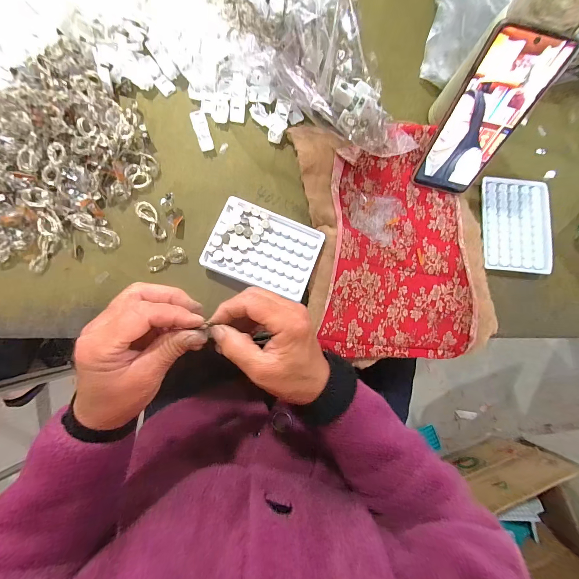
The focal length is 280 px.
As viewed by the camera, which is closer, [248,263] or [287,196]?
[248,263]

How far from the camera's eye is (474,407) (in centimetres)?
111.1

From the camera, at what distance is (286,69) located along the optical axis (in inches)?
14.49

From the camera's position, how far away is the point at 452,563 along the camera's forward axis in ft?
0.77

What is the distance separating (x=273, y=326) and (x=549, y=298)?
40.9cm

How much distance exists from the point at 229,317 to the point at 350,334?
167mm

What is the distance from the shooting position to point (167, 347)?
237 millimetres

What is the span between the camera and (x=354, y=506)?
0.932 ft

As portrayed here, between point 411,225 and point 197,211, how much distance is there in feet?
0.93

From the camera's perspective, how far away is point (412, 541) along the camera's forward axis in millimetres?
256

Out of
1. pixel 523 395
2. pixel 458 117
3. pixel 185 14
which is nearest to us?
pixel 458 117

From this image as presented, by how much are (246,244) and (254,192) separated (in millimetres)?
81

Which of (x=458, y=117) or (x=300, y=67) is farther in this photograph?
(x=300, y=67)

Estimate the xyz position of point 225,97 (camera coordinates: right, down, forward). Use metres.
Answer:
(-0.087, -0.262, 0.383)

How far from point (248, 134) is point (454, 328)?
0.38 metres

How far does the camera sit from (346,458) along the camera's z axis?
303mm

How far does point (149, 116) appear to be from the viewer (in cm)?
37.9

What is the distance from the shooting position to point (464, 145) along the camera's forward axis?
33.7cm

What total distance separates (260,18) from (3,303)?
46.3cm

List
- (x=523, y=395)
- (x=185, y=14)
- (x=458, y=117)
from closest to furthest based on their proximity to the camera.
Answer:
(x=458, y=117) → (x=185, y=14) → (x=523, y=395)

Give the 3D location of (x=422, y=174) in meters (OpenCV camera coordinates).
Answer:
(0.179, -0.154, 0.376)

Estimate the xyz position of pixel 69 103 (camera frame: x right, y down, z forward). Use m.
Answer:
(-0.266, -0.225, 0.339)

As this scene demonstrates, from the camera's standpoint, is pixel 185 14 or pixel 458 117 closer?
pixel 458 117
